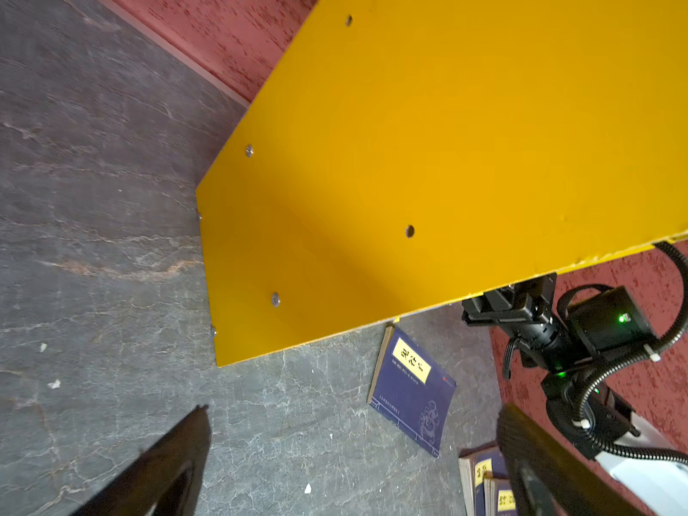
Q1. Depth of the spot at pixel (49, 98) from the viewer?
A1. Around 11.6 in

Q2. Determine whether the spot at pixel (13, 37) is positioned at a distance of less than 20 in from the camera. Yes or no?
A2. Yes

Q3. What is the depth value of the spot at pixel (176, 51)?
A3. Around 16.3 in

Q4. dist the spot at pixel (288, 407) to the spot at pixel (49, 98)?
A4. Around 15.4 in

Q5. Is the spot at pixel (288, 407) less than 7 in from the camera? Yes or no?
A5. No

